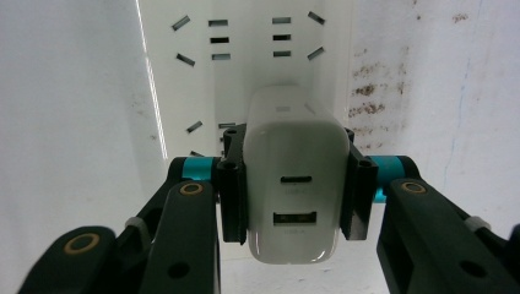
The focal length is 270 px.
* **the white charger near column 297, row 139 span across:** 3.0 centimetres
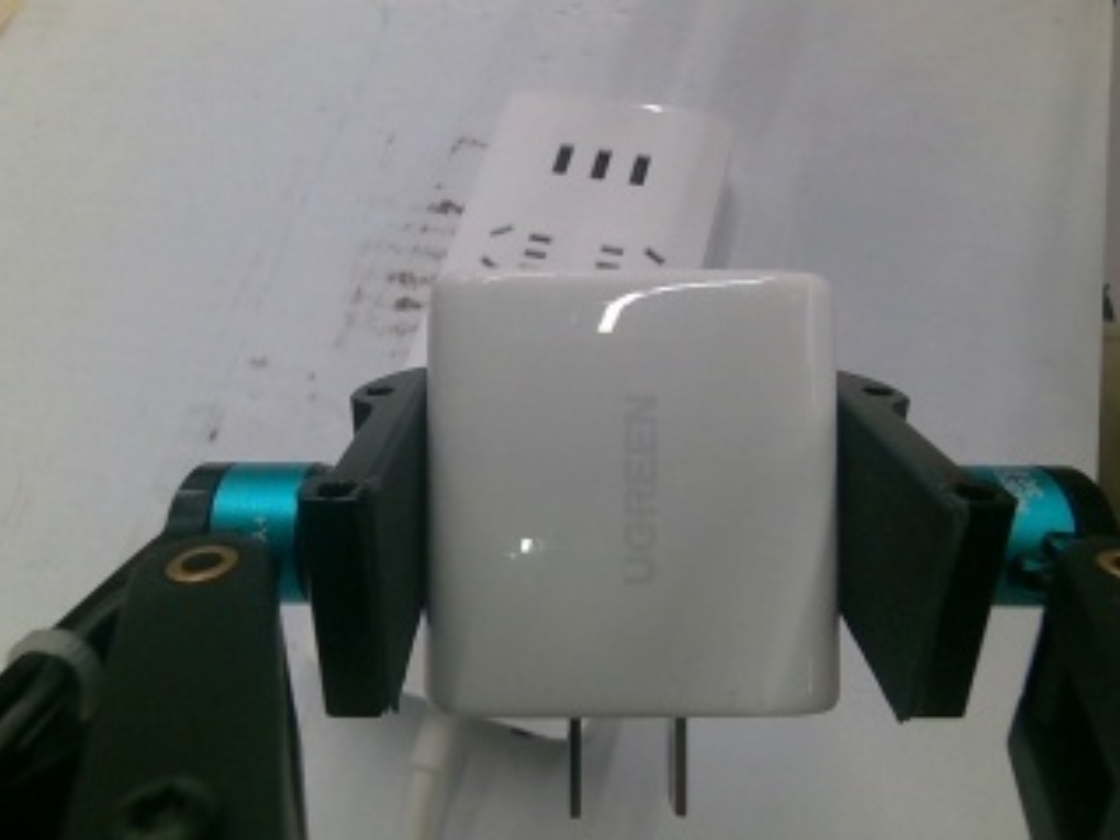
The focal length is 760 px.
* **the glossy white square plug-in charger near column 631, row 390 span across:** 4.1 centimetres
